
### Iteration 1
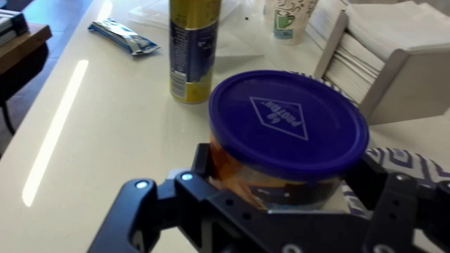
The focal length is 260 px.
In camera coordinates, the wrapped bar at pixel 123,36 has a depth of 16.6 in.
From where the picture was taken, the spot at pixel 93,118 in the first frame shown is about 12.1 in away.
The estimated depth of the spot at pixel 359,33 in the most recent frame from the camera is 14.4 in.

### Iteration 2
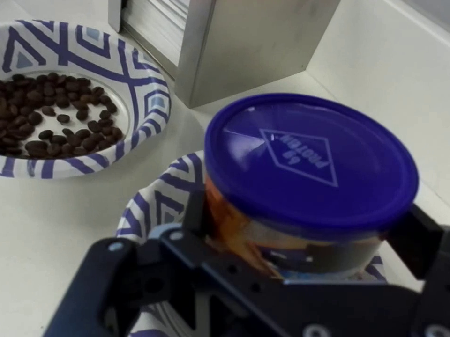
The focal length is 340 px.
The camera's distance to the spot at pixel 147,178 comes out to 9.4 in.
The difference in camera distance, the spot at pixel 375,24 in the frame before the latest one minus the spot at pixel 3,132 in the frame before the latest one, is -38.4 in.
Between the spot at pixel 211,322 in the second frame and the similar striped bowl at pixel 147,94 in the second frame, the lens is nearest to the spot at pixel 211,322 in the second frame.
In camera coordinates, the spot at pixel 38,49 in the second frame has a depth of 10.4 in.
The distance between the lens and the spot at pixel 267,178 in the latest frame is 4.8 in.
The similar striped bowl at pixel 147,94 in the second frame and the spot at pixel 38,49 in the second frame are 3.6 in apart.
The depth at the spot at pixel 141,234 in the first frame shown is 3.3 in.
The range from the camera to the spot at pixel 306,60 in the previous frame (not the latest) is 19.5 in.
